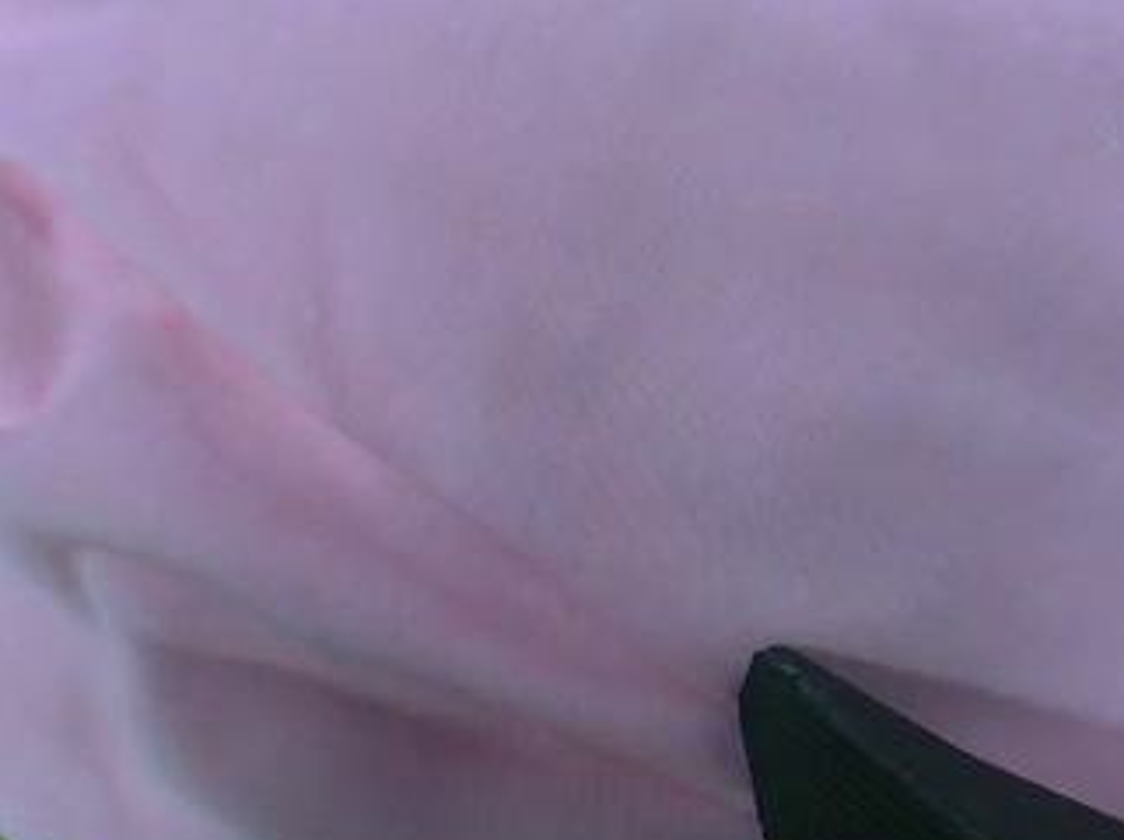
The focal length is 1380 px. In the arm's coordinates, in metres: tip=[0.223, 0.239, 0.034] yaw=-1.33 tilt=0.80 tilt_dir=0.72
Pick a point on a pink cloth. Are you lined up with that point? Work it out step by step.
Pink cloth: at (330, 218)
Going straight down, the gripper lands at: (399, 650)
Offset right in the picture ≈ -0.009 m
Offset up in the picture ≈ 0.050 m
Picture right, in the arm's axes = (cos(yaw), sin(yaw)) = (cos(-1.33), sin(-1.33)) = (0.238, -0.971)
Picture up, in the arm's axes = (-sin(yaw), cos(yaw)) = (0.971, 0.238)
Move = offset right × picture right + offset up × picture up = -0.009 × (0.238, -0.971) + 0.050 × (0.971, 0.238) = (0.046, 0.021) m
Target = tip + move = (0.223, 0.239) + (0.046, 0.021) = (0.269, 0.260) m
Distance to move = √(0.046² + 0.021²) = 0.051 m
Lined up (within 0.02 m)? 0.051 ≥ 0.02, so no
